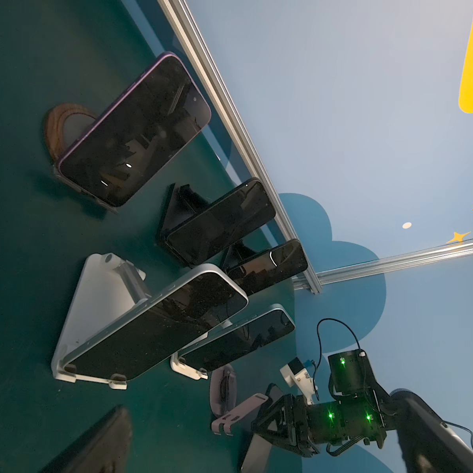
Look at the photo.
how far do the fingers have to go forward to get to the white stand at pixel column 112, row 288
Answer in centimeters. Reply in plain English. The white stand at pixel column 112, row 288 lies ahead of the gripper tips, along the gripper axis, by 15.9 centimeters.
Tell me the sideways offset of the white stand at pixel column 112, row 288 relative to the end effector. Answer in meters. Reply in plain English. The arm's lateral step to align the jaws with the white stand at pixel column 112, row 288 is 0.152 meters left.
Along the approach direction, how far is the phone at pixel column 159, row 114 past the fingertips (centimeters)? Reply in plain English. In the gripper's forward direction, the gap from the tips to the phone at pixel column 159, row 114 measures 20.5 centimeters.
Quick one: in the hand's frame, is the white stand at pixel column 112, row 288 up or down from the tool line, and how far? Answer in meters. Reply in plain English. In gripper coordinates, the vertical correction needed to align with the white stand at pixel column 112, row 288 is 0.062 meters down.
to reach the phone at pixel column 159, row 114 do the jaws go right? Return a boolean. False
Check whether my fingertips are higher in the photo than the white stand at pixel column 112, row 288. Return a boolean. False.
